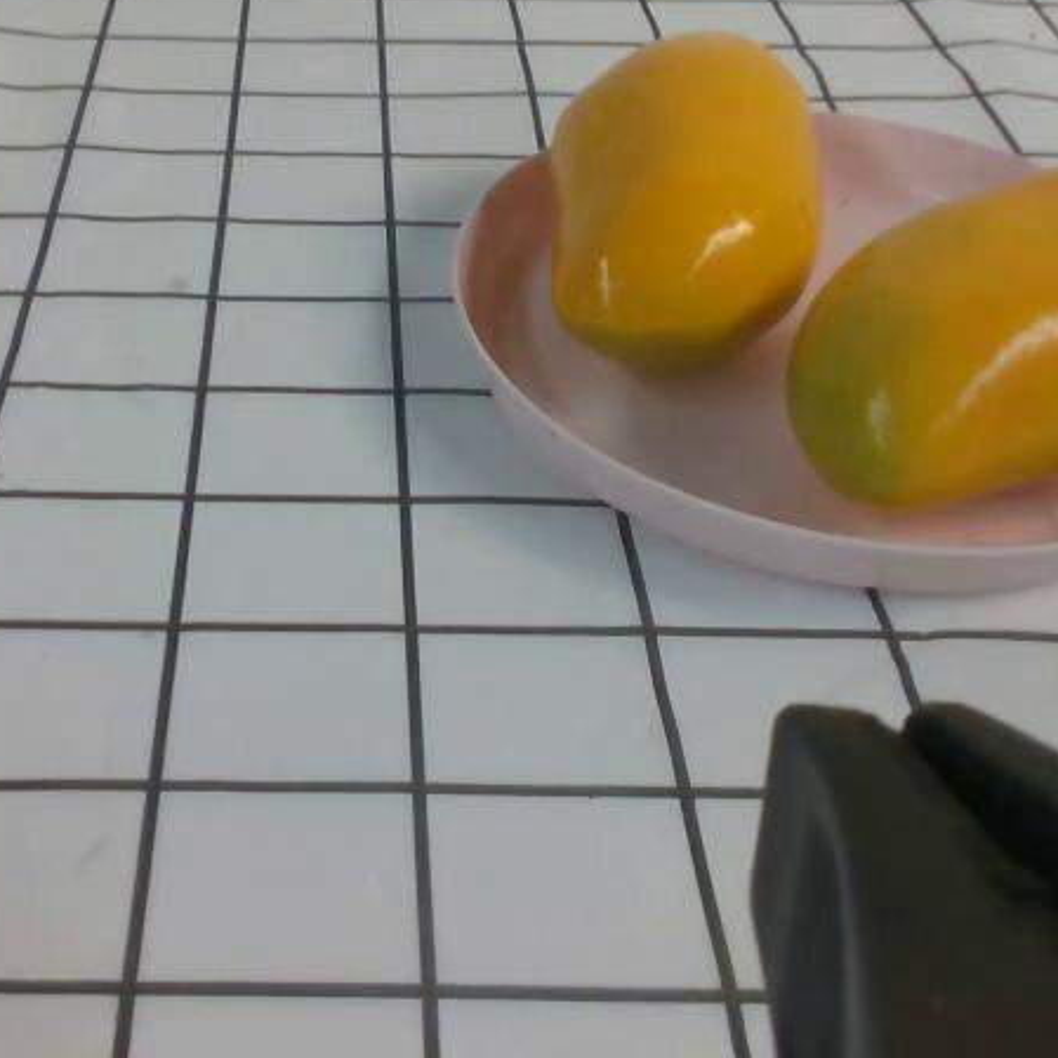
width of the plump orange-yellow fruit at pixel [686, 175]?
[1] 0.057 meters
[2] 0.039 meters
[1] 0.057 meters
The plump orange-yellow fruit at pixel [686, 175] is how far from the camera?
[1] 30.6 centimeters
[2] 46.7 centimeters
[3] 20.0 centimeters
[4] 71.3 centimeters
[1] 30.6 centimeters
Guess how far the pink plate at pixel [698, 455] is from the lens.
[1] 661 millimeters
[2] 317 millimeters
[2] 317 millimeters
